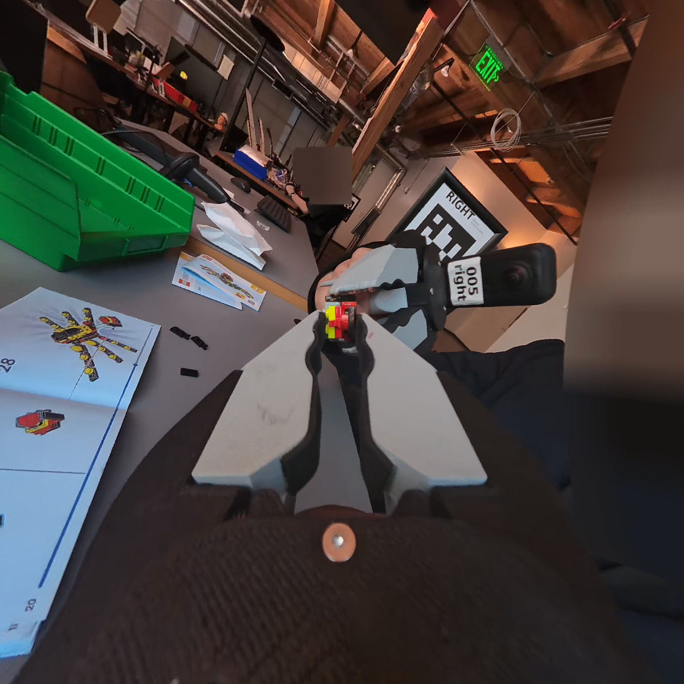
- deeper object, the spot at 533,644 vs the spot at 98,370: the spot at 98,370
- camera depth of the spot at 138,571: 49 millimeters
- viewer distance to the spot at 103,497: 176 millimeters
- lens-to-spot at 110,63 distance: 2460 millimeters
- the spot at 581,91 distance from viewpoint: 3274 millimeters
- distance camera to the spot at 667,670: 175 millimeters
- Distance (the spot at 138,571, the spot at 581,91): 5145 millimeters
